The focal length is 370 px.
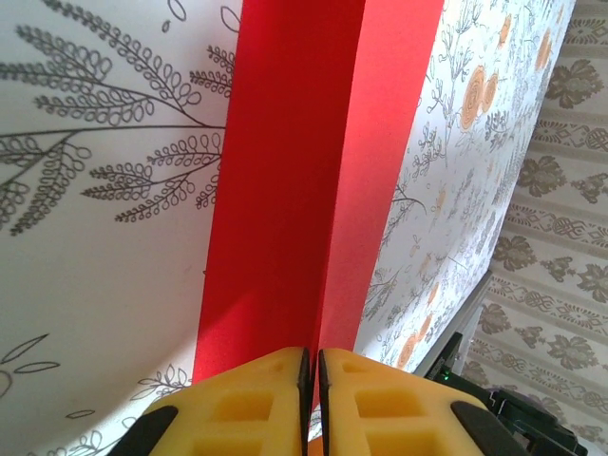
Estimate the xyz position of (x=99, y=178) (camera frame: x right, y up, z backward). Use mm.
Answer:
(-37, 9, -65)

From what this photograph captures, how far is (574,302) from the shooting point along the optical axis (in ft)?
2.03

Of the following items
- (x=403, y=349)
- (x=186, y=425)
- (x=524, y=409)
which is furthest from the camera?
(x=524, y=409)

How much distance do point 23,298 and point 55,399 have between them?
2.4 centimetres

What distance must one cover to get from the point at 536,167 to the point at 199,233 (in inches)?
25.81

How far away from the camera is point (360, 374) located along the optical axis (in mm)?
73

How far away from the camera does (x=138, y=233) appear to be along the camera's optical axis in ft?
0.24

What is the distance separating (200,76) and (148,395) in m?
0.08

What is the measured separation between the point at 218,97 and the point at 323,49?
25 millimetres

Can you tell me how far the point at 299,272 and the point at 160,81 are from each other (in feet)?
0.16

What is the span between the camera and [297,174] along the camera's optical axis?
7.9 centimetres

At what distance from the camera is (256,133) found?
7.9 centimetres

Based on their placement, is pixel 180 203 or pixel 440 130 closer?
pixel 180 203

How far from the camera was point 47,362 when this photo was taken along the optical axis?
68mm

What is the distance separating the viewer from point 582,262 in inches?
23.39

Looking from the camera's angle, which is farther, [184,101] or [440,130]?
[440,130]

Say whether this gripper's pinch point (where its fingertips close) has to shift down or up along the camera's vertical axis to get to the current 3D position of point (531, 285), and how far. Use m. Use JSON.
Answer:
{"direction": "down", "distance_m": 0.067}

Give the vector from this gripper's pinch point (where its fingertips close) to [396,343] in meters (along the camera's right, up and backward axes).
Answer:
(0.064, -0.050, -0.177)

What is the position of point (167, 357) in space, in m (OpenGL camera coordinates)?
(-0.035, -0.032, -0.092)

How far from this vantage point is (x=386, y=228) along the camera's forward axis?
0.600 feet

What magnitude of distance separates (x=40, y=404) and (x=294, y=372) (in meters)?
0.05

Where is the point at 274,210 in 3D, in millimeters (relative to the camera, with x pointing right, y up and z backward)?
(-7, 4, -82)

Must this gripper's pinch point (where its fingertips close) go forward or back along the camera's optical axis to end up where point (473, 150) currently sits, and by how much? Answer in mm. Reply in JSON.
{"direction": "forward", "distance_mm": 180}

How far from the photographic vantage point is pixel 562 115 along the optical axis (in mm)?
558

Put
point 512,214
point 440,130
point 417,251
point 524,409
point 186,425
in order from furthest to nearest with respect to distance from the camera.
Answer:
point 512,214 → point 524,409 → point 417,251 → point 440,130 → point 186,425

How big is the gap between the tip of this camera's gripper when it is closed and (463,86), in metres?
0.18

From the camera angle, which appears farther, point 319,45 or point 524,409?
point 524,409
